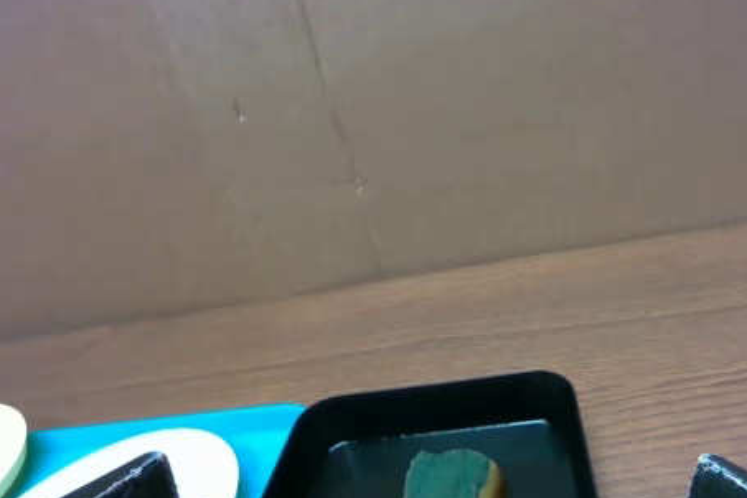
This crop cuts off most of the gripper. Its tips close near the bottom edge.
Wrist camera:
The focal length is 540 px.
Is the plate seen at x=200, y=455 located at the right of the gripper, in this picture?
No.
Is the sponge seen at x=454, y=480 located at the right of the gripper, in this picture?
Yes.
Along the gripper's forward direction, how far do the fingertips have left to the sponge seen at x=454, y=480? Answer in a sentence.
The gripper's remaining advance to be level with the sponge seen at x=454, y=480 is 15.6 cm.
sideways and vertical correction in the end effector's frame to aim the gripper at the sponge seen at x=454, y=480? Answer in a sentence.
In the tool frame, pointing the fingers straight at the sponge seen at x=454, y=480 calls for a shift of 1.3 cm right and 15.3 cm down.
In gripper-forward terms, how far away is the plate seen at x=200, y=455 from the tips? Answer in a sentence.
Ignoring sideways offset, the plate seen at x=200, y=455 is ahead of the fingertips along the gripper's axis by 22.9 cm.
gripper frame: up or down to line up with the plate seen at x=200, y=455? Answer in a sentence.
In the gripper frame, the vertical direction toward the plate seen at x=200, y=455 is down.
